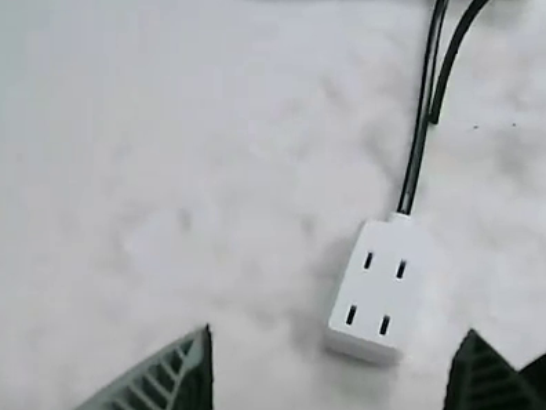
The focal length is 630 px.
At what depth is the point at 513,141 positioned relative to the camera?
235 millimetres

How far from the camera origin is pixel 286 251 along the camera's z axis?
0.23 metres

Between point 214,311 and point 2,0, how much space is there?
183 mm

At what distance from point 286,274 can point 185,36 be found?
0.375 feet

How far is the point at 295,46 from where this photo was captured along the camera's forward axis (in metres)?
0.26

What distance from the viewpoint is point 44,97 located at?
0.27 m

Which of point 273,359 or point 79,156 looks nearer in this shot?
point 273,359

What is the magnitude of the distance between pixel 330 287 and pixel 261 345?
0.104ft

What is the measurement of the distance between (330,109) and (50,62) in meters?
0.13

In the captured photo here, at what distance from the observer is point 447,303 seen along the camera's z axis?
0.22m

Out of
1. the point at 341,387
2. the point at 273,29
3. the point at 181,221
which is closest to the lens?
the point at 341,387

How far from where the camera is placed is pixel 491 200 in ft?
0.75

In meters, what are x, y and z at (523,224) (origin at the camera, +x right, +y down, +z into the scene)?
(0.086, 0.007, 0.223)

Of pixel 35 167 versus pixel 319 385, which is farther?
pixel 35 167

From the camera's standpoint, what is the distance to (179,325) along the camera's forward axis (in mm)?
223

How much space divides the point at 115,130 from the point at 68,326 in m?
0.08

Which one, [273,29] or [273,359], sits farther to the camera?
[273,29]

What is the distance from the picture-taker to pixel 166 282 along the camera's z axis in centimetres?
23.0

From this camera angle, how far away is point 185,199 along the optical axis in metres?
0.24

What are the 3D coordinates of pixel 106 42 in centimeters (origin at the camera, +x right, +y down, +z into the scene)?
(-7.3, -7.1, 27.4)

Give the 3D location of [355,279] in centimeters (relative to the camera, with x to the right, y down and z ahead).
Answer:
(2.9, 2.6, 22.1)

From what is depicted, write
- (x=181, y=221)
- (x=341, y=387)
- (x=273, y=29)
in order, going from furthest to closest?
(x=273, y=29)
(x=181, y=221)
(x=341, y=387)

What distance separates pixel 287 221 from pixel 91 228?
0.255ft
